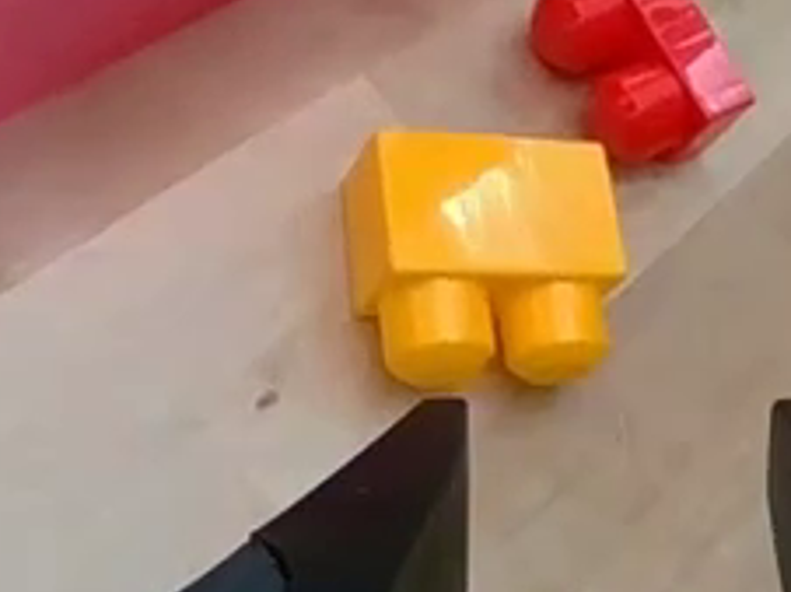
<question>Seen from the camera, does reaching the red block at pixel (624,29) from its left put the hand between the yellow two-stud block at pixel (484,222) and the red block at pixel (624,29)?</question>
<answer>Yes.</answer>
<question>If the photo is flipped horizontally, on which side of the yellow two-stud block at pixel (484,222) would the red block at pixel (624,29) appear: right or left?</question>
<answer>Left.</answer>
<question>Suppose the wrist-camera picture is spun 180 degrees. Of the red block at pixel (624,29) or the yellow two-stud block at pixel (484,222), which ends up closer to the image's bottom?</question>
<answer>The red block.</answer>
